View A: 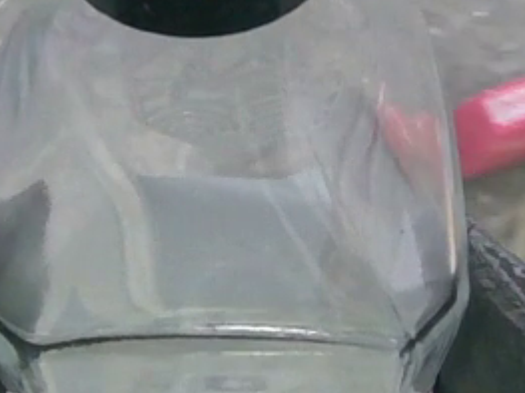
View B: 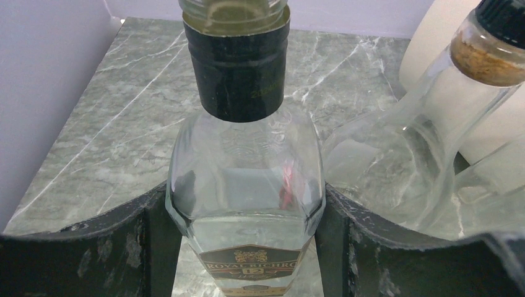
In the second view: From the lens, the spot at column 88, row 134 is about 14 inches away.
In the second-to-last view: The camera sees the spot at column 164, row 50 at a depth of 4 inches.
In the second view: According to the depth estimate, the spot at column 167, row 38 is 18 inches from the camera.
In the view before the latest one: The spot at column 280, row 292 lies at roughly 4 inches from the camera.
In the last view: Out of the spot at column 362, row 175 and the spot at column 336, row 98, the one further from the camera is the spot at column 336, row 98.
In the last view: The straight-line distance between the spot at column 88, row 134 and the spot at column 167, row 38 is 8 inches.
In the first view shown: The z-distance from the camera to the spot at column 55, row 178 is 4 inches.
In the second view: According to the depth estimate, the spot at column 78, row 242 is 2 inches from the camera.
